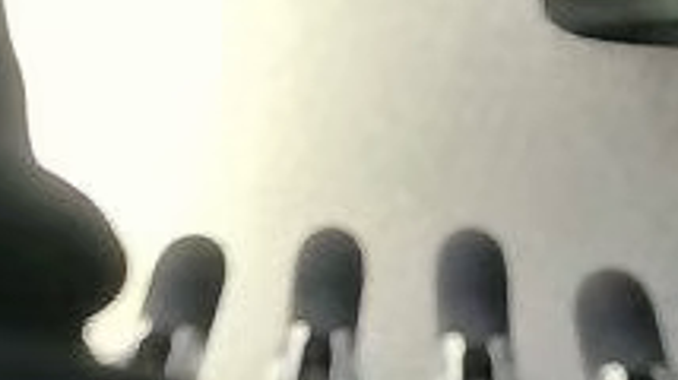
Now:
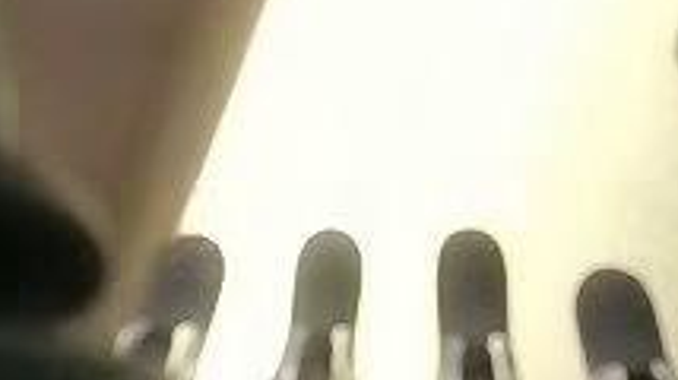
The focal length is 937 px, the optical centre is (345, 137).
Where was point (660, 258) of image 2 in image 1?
[305, 85]
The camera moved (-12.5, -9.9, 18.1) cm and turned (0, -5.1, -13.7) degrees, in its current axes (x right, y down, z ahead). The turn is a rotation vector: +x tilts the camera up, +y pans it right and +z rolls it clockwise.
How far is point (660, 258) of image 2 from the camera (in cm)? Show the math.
Same point in image 1: (305, 85)
Lens distortion: small
Corrected for the turn = (305, 85) rotated by (0, 5.1, 13.7) degrees = (401, 87)
Disparity in x = 401 - 660 = -259 px
Pixels from centre = 401 - 345 = 56 px
Depth = (focal length * move right - pixels from centre * move ahead) / disparity = (937 * (-12.5) - 56 * 18.1) / (-259) = (-11712.5 - 1013.6) / (-259) = -12726.1 / (-259) = 49.1 cm
